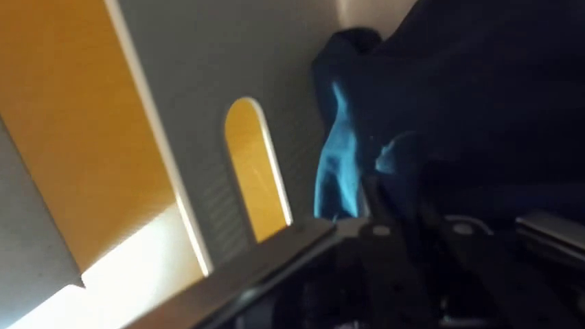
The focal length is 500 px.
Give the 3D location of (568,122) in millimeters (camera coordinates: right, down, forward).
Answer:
(87, -13, 157)

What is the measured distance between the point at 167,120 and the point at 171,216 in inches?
12.52

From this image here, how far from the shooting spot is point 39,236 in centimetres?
71.7

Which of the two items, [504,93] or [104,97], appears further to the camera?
[104,97]

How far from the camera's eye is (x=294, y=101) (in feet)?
0.948

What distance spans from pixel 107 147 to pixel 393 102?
16.63 inches

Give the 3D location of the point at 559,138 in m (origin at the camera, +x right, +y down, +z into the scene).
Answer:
(0.085, -0.008, 0.157)

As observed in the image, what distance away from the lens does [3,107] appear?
0.625 metres

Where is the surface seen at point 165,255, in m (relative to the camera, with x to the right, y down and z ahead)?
(-0.143, 0.103, 0.574)

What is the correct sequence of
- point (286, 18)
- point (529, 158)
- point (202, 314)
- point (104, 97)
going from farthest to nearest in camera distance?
point (104, 97), point (286, 18), point (529, 158), point (202, 314)

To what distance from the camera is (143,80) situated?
212 millimetres

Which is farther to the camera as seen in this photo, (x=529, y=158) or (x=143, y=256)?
(x=143, y=256)

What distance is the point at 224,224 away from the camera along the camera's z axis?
0.262 meters

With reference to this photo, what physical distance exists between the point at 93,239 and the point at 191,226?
18.47 inches

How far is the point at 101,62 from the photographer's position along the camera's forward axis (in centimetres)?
46.8

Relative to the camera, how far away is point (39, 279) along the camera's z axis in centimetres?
72.5

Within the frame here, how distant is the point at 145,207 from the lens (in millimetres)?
546

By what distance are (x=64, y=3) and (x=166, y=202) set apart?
0.683 feet

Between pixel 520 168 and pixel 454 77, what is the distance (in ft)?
0.130

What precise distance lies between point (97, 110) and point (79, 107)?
2.8 cm

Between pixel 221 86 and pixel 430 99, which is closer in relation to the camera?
pixel 430 99

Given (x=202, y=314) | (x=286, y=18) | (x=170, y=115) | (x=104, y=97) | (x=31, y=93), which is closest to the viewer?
(x=202, y=314)

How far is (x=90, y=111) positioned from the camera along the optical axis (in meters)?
0.518
